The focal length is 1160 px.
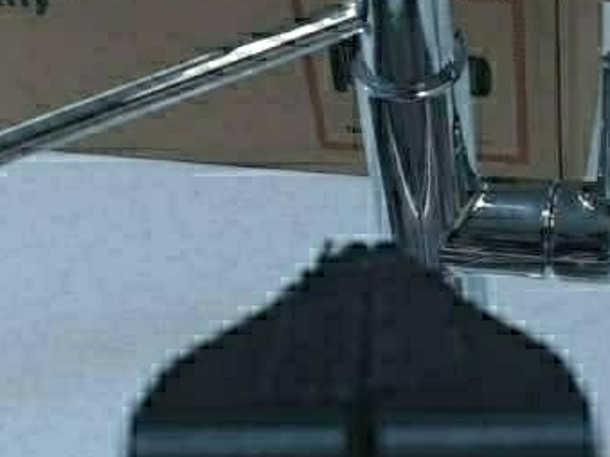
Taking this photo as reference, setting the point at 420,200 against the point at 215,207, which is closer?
the point at 420,200

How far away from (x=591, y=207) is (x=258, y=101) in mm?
378

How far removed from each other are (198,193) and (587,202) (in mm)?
400

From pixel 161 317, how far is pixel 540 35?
28.9 centimetres

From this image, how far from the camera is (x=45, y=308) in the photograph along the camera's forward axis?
74.5 cm

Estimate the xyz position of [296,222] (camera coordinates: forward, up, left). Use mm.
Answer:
(770, 4, 6)

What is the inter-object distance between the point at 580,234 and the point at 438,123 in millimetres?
72

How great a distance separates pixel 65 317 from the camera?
0.737m

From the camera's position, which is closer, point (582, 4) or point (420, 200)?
point (420, 200)

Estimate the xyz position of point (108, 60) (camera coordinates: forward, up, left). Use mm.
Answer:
(801, 115, 133)

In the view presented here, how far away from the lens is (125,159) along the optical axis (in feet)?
2.777

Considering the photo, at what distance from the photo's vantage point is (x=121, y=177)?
83.1cm

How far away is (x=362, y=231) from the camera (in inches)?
29.83

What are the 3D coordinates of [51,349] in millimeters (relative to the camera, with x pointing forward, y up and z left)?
(718, -74, 153)

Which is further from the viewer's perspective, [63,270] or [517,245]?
[63,270]

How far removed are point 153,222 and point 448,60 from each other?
39.1 cm

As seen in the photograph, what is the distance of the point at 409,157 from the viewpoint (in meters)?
0.449

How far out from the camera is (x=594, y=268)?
0.449 metres

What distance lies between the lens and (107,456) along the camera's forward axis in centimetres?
65.3

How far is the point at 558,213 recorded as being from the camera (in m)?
0.452

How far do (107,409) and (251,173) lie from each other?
21.1 centimetres
